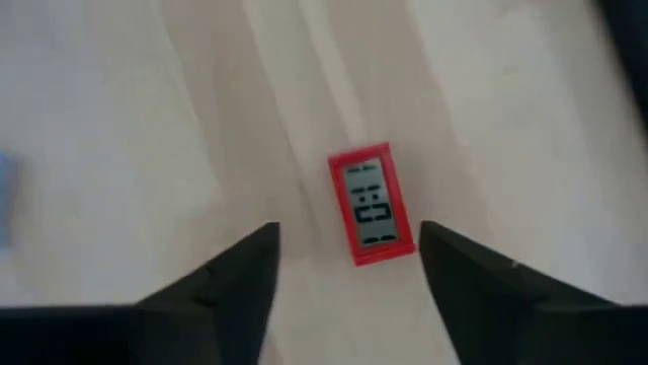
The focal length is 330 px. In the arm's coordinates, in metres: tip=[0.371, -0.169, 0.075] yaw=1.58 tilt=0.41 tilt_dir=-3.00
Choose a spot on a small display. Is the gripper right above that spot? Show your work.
Small display: at (366, 183)
Where the gripper would land: (349, 221)
Gap right in the image ≈ 0.009 m
Gap up in the image ≈ 0.022 m
Image right, in the arm's axes = (cos(yaw), sin(yaw)) = (cos(1.58), sin(1.58)) = (-0.009, 1.000)
Image up, in the arm's axes = (-sin(yaw), cos(yaw)) = (-1.000, -0.009)
Move = gap right × image right + gap up × image up = 0.009 × (-0.009, 1.000) + 0.022 × (-1.000, -0.009) = (-0.022, 0.009) m
New position = tip + move = (0.371, -0.169) + (-0.022, 0.009) = (0.349, -0.160) m
Length of the move = √((-0.022)² + 0.009²) = 0.024 m
Lined up (within 0.02 m)? 0.024 ≥ 0.02, so no
